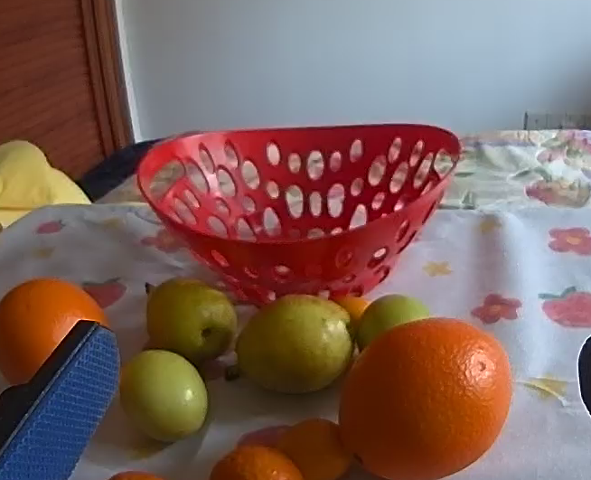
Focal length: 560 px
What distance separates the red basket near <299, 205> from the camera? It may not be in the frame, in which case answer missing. 53 cm
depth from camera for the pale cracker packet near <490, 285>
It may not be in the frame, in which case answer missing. missing
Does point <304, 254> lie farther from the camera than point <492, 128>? No
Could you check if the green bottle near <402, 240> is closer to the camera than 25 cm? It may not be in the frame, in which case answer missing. missing
